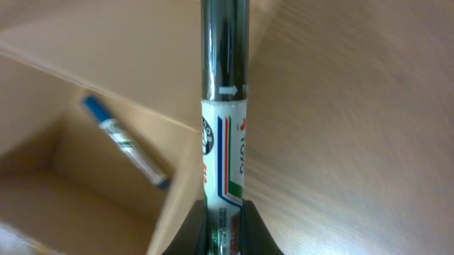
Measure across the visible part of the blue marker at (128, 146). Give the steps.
Actual size ≈ 14.1 cm
Endpoints: (85, 98), (166, 188)
Apparent size = sqrt((166 - 85)^2 + (188 - 98)^2) = 121 px
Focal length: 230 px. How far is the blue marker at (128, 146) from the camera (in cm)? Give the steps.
Depth = focal length * actual size / apparent size = 230 * 14.1 / 121 = 26.8 cm
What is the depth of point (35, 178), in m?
0.265
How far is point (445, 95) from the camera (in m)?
0.219
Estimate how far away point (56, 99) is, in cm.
26.6
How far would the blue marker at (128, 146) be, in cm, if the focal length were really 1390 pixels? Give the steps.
Depth = focal length * actual size / apparent size = 1390 * 14.1 / 121 = 162.0 cm
